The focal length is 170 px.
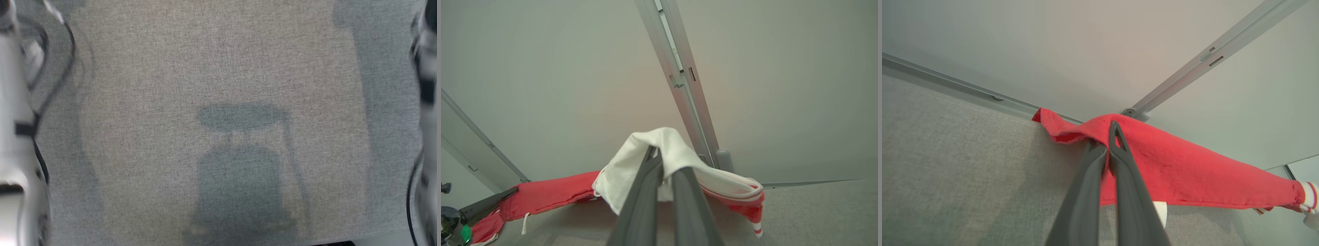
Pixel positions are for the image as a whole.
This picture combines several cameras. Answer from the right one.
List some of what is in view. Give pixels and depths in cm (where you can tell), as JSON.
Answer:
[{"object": "grey worktop", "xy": [950, 171], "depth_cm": 12.4}, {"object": "red garment", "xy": [1189, 177]}]

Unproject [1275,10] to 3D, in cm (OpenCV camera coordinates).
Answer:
(34.4, -20.9, 30.0)

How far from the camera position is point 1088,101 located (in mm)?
496

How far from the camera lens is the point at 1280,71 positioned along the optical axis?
408 millimetres

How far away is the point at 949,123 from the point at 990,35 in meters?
0.28

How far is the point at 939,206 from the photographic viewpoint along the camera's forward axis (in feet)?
0.35

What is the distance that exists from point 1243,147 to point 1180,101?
47.6 cm

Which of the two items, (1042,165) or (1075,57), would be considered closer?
(1042,165)

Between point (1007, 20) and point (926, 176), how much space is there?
0.32 metres

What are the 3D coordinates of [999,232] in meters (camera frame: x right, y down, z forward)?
(-0.074, 0.085, 0.119)

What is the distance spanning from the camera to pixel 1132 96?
47.9 cm

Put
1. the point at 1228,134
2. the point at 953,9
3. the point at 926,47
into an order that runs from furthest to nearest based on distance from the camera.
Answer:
1. the point at 1228,134
2. the point at 926,47
3. the point at 953,9

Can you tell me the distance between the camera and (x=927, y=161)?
0.390 ft

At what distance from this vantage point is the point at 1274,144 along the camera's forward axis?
688mm

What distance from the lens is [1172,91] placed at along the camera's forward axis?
47.0 cm

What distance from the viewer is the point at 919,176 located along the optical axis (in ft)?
0.36

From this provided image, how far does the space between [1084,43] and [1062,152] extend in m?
0.26

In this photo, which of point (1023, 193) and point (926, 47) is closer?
point (1023, 193)
